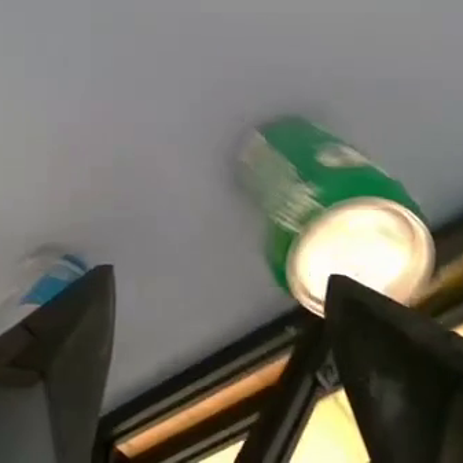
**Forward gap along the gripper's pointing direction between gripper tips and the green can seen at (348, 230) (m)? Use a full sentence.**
Along the gripper's pointing direction, the green can seen at (348, 230) lies ahead of the fingertips by 0.060 m.

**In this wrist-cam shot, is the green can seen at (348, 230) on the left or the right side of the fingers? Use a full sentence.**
To reach the green can seen at (348, 230), the hand has to go right.

